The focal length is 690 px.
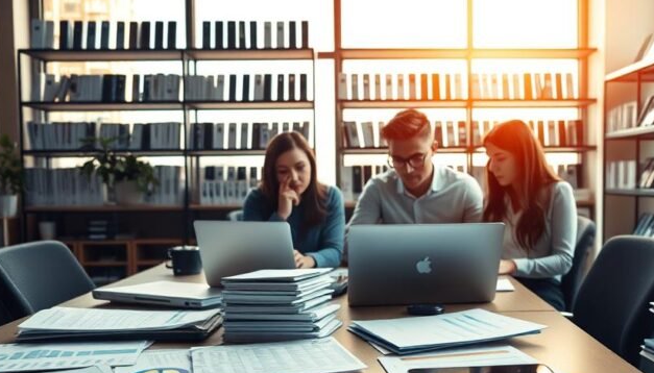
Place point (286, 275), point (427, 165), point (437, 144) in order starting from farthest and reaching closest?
point (437, 144)
point (427, 165)
point (286, 275)

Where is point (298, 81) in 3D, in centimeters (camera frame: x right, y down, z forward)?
(-19, -75, 497)

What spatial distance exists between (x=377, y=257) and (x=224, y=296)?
417mm

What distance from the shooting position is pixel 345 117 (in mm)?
5161

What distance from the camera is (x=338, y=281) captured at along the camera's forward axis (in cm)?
195

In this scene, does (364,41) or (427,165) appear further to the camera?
(364,41)

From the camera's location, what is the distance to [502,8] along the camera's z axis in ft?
16.8

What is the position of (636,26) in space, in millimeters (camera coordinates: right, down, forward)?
(2126, -1103, 4536)

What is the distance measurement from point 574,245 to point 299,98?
9.39ft

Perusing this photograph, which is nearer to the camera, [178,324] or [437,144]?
[178,324]

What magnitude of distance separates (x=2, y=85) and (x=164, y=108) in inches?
45.3

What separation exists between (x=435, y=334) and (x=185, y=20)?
14.8ft

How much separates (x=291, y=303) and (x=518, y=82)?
394 centimetres

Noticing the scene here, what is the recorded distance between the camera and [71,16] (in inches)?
215

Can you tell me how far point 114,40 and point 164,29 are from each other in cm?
37

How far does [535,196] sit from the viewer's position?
2449mm

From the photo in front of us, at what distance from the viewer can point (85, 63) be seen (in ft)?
17.7

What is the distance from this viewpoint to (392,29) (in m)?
5.21

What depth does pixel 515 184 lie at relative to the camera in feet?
8.11

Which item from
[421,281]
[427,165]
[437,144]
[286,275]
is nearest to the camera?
[286,275]

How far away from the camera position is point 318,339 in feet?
4.30

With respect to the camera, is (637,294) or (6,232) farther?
(6,232)

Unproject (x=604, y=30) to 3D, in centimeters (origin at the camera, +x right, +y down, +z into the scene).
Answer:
(190, -107, 455)
